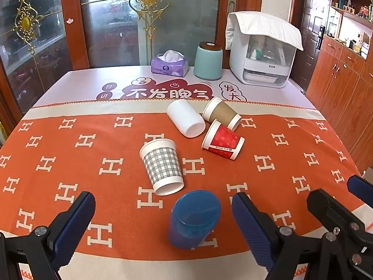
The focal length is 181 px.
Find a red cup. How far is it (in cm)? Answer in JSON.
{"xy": [222, 140], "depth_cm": 42.5}
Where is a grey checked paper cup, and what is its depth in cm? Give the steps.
Position in the image: (162, 166)
Opposite edges: (155, 139), (167, 195)
Size in pixels = √((167 − 155)² + (195 − 139)²) = 57 px
Physical size ≈ 12.3 cm
Depth = focal length × physical size ÷ size in pixels = 181 × 12.3 ÷ 57 = 39.1 cm
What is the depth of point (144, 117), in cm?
58.4
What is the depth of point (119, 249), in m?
0.29
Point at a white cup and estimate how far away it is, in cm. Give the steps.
Position in the image: (186, 117)
Opposite edges: (172, 102), (200, 134)
Size in pixels = √((200 − 172)² + (134 − 102)²) = 43 px
Physical size ≈ 12.8 cm
Depth = focal length × physical size ÷ size in pixels = 181 × 12.8 ÷ 43 = 53.9 cm
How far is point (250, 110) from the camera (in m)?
0.64
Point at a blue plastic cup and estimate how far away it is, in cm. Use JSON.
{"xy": [194, 218], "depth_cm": 23.1}
